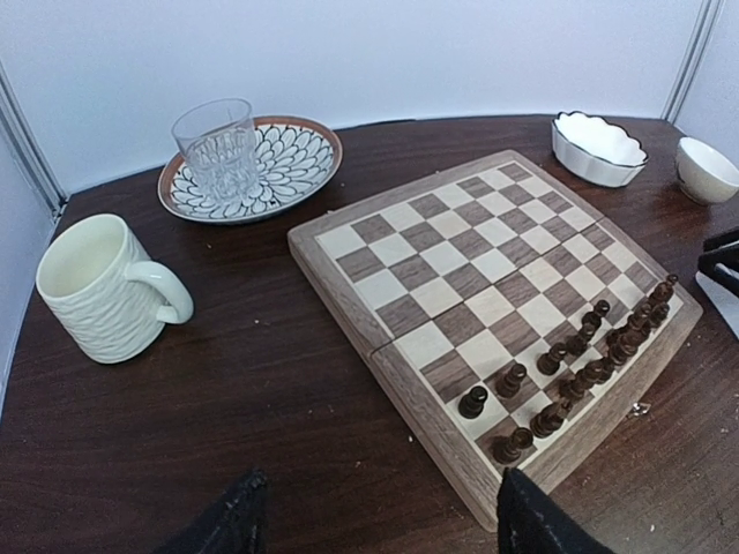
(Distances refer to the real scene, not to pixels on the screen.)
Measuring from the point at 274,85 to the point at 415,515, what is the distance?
504 millimetres

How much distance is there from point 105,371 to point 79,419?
49mm

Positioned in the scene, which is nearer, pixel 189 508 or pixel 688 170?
pixel 189 508

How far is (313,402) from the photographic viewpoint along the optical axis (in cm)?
26.3

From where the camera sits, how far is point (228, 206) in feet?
1.254

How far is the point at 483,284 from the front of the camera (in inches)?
11.75

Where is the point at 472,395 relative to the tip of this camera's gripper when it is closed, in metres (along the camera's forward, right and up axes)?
(0.121, 0.052, -0.009)

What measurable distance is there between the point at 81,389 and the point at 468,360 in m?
0.316

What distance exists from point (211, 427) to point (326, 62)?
451 millimetres

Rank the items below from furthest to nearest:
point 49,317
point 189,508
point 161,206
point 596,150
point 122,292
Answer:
point 596,150 → point 161,206 → point 49,317 → point 122,292 → point 189,508

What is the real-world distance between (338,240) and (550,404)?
0.693ft

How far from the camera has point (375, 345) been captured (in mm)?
264

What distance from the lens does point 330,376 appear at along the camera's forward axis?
276mm

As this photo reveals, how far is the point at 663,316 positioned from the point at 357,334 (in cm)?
24.6

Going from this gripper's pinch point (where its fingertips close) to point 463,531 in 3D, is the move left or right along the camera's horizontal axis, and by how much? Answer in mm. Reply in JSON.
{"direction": "right", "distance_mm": 51}

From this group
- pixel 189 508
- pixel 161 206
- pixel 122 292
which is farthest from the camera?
pixel 161 206

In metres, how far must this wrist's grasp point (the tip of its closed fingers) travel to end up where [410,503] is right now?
0.152

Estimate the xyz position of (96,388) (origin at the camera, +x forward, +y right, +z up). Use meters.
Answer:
(0.259, -0.237, -0.084)

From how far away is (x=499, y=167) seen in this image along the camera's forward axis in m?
0.404

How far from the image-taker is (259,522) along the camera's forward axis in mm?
84

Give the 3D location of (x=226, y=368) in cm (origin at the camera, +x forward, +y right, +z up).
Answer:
(27.8, -11.7, -6.1)

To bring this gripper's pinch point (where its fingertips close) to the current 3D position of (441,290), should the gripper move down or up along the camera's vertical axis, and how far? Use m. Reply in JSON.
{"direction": "up", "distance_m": 0.052}

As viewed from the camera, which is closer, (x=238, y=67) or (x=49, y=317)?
(x=49, y=317)

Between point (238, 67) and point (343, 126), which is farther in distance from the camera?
point (343, 126)

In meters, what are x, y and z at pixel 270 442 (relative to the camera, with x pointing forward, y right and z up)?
(0.243, -0.074, -0.105)

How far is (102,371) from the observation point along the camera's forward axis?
0.269 meters

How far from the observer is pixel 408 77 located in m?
0.498
